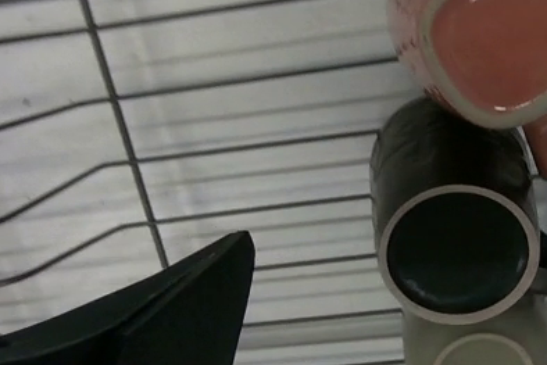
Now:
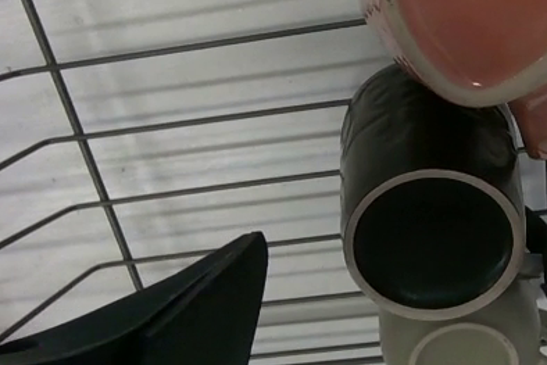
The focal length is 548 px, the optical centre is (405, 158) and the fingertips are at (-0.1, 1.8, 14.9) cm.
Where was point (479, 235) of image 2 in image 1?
[498, 244]
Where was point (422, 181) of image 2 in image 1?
[448, 196]
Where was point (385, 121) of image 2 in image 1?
[412, 146]
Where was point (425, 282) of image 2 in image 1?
[450, 287]
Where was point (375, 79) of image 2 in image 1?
[402, 111]
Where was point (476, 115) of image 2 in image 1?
[495, 141]
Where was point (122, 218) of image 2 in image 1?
[164, 238]
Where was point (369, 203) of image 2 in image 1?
[401, 215]
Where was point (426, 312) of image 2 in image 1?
[451, 317]
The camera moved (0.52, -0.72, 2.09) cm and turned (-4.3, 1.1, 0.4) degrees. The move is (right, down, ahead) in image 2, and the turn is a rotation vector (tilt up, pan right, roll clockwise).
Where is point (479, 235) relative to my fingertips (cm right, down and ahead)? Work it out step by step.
Same point in image 1: (498, 244)
Lens distortion: small
Without the rotation = (498, 244) rotated by (4.3, -1.1, -0.4) degrees = (487, 201)
Disparity in y = 201 − 235 = -34 px
Pixels from centre = 201 − 158 = 43 px
Depth = (focal length × move down − pixels from centre × move ahead) ÷ disparity = (548 × (-0.72) − 43 × 2.09) ÷ (-34) = (-394.56 − 89.87) ÷ (-34) = -484.43 ÷ (-34) = 14.2 cm
Right of the camera = (x − centre x) × depth ÷ focal length = (479 − 405) × 14.2 ÷ 548 = 1.9 cm
Down from the camera = (y − centre y) × depth ÷ focal length = (235 − 158) × 14.2 ÷ 548 = 2.0 cm
Offset = (right, down, depth) − fingertips = (1.9, 2.0, 14.2) − (-0.1, 1.8, 14.9) = (2.0, 0.2, -0.7) cm
Between the fingers? maybe
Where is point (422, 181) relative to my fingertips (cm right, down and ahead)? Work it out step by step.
Same point in image 1: (448, 196)
Lens distortion: small
Without the rotation = (448, 196) rotated by (4.3, -1.1, -0.4) degrees = (437, 155)
Disparity in y = 155 − 181 = -26 px
Pixels from centre = 155 − 158 = -3 px
Depth = (focal length × move down − pixels from centre × move ahead) ÷ disparity = (548 × (-0.72) − (-3) × 2.09) ÷ (-26) = (-394.56 − (-6.27)) ÷ (-26) = -388.29 ÷ (-26) = 14.9 cm
Right of the camera = (x − centre x) × depth ÷ focal length = (422 − 405) × 14.9 ÷ 548 = 0.5 cm
Down from the camera = (y − centre y) × depth ÷ focal length = (181 − 158) × 14.9 ÷ 548 = 0.6 cm
Offset = (right, down, depth) − fingertips = (0.5, 0.6, 14.9) − (-0.1, 1.8, 14.9) = (0.6, -1.2, 0.0) cm
Between the fingers? maybe
